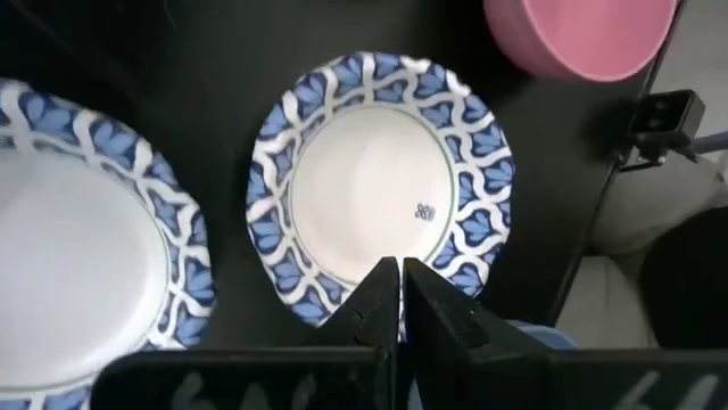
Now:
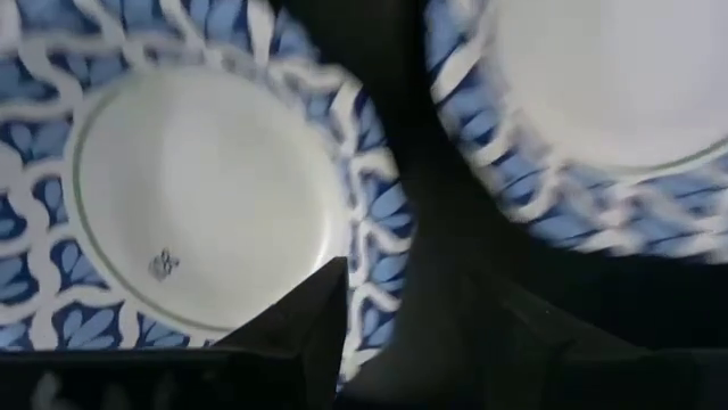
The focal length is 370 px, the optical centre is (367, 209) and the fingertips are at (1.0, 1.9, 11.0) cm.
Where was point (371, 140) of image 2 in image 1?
[198, 239]
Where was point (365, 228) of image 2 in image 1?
[180, 297]
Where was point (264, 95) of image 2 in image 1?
[122, 190]
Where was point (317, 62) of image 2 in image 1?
[175, 189]
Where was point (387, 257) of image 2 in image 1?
[191, 320]
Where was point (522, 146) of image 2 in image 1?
[291, 259]
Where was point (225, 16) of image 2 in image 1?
[119, 145]
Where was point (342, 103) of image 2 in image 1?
[183, 214]
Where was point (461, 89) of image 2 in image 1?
[261, 220]
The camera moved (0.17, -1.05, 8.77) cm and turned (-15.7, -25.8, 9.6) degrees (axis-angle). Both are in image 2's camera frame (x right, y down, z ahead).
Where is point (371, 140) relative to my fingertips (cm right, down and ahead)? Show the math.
Same point in image 1: (198, 239)
Lens distortion: small
Without the rotation = (198, 239) rotated by (15.7, 25.8, -9.6) degrees = (373, 150)
Parallax in y = 150 - 140 = 10 px
Pixels from centre = 150 - 209 = -59 px
Depth = (focal length * move down - pixels from centre * move ahead) / parallax = (370 * (-1.05) - (-59) * 8.77) / 10 = (-388.5 - (-517.43)) / 10 = 128.93 / 10 = 12.9 cm
Right of the camera = (x - centre x) * depth / focal length = (371 - 367) * 12.9 / 370 = 0.1 cm
Down from the camera = (y - centre y) * depth / focal length = (140 - 209) * 12.9 / 370 = -2.4 cm
From the fingertips = (right, down, depth) - fingertips = (0.1, -2.4, 12.9) - (1.0, 1.9, 11.0) = (-0.9, -4.3, 1.9) cm
Between the fingers? no
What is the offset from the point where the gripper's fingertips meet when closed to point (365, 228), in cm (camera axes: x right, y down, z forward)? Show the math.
Same point in image 1: (180, 297)
Lens distortion: small, but the shift is too small to rely on once the turn is undone
Estimated depth ≈ 13.9 cm
Right of the camera = (x - centre x) * depth / focal length = (365 - 367) * 13.9 / 370 = -0.1 cm
Down from the camera = (y - centre y) * depth / focal length = (228 - 209) * 13.9 / 370 = 0.7 cm
From the fingertips = (right, down, depth) - fingertips = (-0.1, 0.7, 13.9) - (1.0, 1.9, 11.0) = (-1.1, -1.2, 2.9) cm
Between the fingers? no
